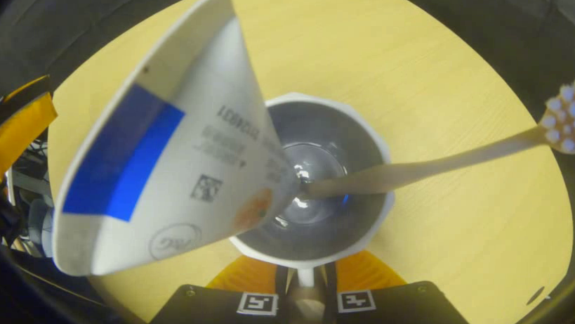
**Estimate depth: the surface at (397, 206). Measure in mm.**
around 200 millimetres

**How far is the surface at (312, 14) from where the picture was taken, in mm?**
around 268 millimetres

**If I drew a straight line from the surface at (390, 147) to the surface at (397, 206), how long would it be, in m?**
around 0.069 metres

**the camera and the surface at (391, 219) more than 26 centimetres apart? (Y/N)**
N

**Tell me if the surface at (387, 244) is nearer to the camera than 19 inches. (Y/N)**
Y

